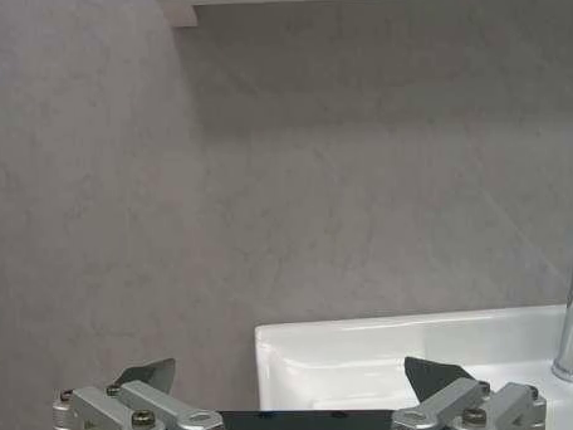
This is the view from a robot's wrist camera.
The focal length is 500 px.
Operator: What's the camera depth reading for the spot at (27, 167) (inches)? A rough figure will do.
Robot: about 23 inches
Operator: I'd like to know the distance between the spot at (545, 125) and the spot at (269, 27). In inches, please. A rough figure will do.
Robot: about 14 inches
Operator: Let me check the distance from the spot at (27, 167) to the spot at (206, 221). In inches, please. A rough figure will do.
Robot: about 9 inches
